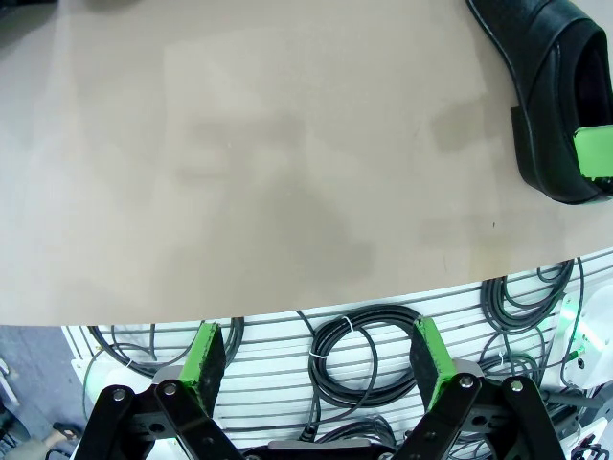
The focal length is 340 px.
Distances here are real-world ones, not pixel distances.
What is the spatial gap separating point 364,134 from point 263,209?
94 mm

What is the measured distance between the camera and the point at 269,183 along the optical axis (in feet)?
0.826

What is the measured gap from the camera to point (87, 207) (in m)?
0.246

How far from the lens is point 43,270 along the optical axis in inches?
10.23

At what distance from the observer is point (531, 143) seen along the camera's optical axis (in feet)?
0.705

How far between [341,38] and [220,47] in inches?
3.47

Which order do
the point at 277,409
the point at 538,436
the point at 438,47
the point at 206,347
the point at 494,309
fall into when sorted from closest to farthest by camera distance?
the point at 538,436
the point at 206,347
the point at 438,47
the point at 494,309
the point at 277,409

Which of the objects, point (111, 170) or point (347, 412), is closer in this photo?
point (111, 170)

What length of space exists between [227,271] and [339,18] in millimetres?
215

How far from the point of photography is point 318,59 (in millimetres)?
225

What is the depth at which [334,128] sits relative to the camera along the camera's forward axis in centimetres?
24.2

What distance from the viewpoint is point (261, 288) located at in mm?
278

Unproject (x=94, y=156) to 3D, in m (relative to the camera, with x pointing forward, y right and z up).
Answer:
(0.233, -0.176, 0.071)

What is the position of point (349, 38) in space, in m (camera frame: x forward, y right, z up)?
(0.221, 0.027, 0.151)

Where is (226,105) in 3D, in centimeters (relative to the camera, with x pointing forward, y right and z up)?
(23.1, -6.2, 10.1)

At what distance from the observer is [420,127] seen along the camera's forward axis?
24.5 cm

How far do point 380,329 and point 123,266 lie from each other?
13.27 inches

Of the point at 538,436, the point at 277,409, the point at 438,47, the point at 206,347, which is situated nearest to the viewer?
the point at 538,436

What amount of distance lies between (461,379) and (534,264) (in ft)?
0.867

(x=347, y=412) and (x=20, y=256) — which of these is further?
(x=347, y=412)

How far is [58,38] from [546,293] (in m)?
0.692

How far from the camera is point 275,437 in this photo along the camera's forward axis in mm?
522
